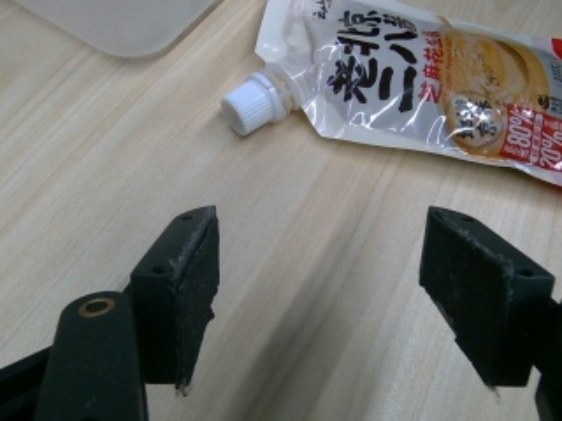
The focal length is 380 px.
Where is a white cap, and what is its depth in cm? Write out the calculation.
Location: (253, 107)
Endpoints: (225, 117), (276, 91)
Size in the image = √((276 - 225)² + (117 - 91)²) = 57 px
Actual size ≈ 2.3 cm
Depth = focal length · actual size / size in the image = 380 · 2.3 / 57 = 15.3 cm
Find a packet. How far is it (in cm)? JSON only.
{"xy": [403, 79], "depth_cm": 15.6}
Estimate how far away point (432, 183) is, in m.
0.16
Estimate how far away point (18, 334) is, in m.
0.12
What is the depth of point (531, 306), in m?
0.07
